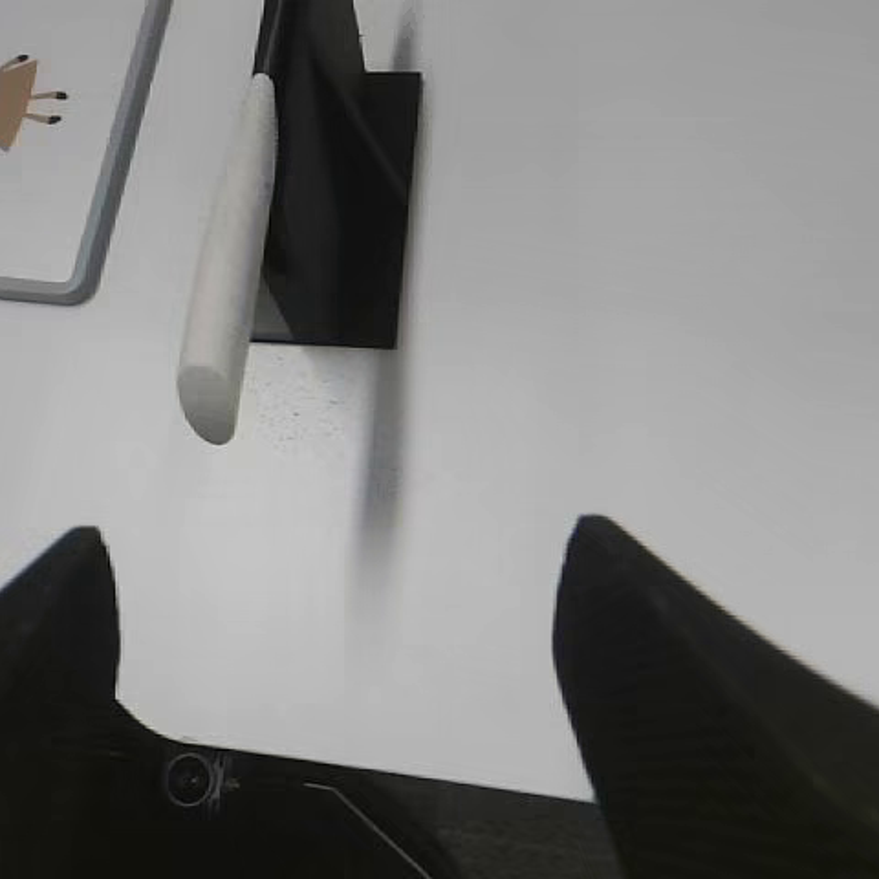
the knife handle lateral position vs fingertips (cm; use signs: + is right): -3.3
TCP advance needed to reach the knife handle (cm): 18.8
